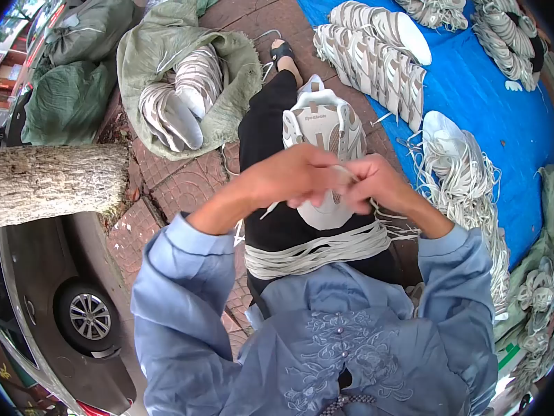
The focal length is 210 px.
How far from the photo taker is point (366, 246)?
13.32 inches

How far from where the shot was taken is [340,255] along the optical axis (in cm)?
35.4

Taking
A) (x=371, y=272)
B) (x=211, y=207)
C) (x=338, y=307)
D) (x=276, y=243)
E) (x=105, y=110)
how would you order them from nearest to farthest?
(x=211, y=207), (x=338, y=307), (x=276, y=243), (x=371, y=272), (x=105, y=110)

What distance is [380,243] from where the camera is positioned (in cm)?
34.9

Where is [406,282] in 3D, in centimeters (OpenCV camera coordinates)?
(51.1, 29.4, 68.7)

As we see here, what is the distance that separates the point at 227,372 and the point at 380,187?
281 millimetres

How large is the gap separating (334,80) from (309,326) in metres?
0.75

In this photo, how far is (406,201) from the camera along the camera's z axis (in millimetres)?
222

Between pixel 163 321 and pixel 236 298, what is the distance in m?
0.71

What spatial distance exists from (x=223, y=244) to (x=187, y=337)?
0.421ft

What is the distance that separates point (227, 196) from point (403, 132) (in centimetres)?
70.2

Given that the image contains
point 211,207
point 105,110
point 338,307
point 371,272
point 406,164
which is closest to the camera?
point 211,207

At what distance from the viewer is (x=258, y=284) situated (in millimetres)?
408

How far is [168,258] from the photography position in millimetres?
207

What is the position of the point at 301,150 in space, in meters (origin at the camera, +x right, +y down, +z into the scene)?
(0.024, -0.056, 0.202)

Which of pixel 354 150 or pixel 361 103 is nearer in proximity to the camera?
pixel 354 150

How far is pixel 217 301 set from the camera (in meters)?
0.29

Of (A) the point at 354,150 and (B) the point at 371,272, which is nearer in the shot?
(A) the point at 354,150

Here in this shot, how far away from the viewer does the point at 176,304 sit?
0.701 feet

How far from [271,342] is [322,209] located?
202 mm

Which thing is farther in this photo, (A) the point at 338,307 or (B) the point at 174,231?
(A) the point at 338,307

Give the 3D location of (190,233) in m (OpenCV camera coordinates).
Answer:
(-0.090, 0.027, 0.207)

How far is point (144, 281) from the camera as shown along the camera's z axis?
214 millimetres
